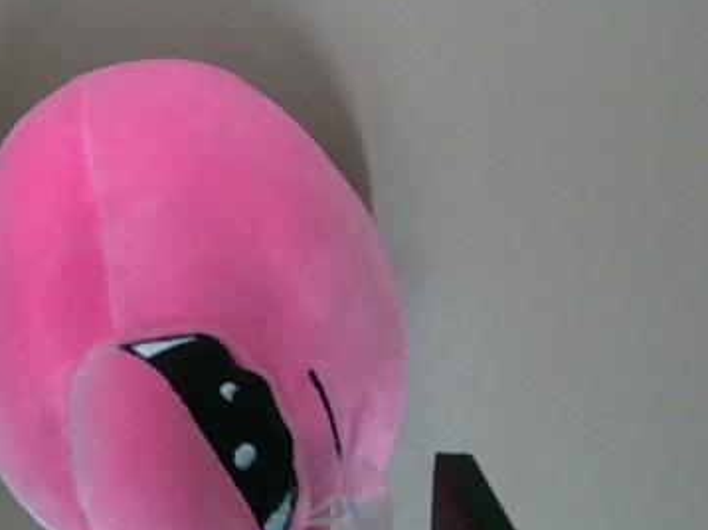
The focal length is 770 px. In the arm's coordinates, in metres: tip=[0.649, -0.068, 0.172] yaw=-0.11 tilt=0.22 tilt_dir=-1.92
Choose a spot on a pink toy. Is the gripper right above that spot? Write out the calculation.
Pink toy: at (186, 341)
Spot straight below the gripper: (211, 487)
Gap right in the picture ≈ -0.008 m
Gap up in the picture ≈ 0.022 m
Picture right, in the arm's axes = (cos(yaw), sin(yaw)) = (cos(-0.11), sin(-0.11)) = (0.994, -0.110)
Picture up, in the arm's axes = (-sin(yaw), cos(yaw)) = (0.110, 0.994)
Move = gap right * picture right + gap up * picture up = -0.008 * (0.994, -0.110) + 0.022 * (0.110, 0.994) = (-0.006, 0.023) m
New position = tip + move = (0.649, -0.068) + (-0.006, 0.023) = (0.643, -0.045) m
Length of the move = sqrt((-0.006)^2 + 0.023^2) = 0.024 m
Lined up (within 0.02 m)? 0.024 >= 0.02, so no
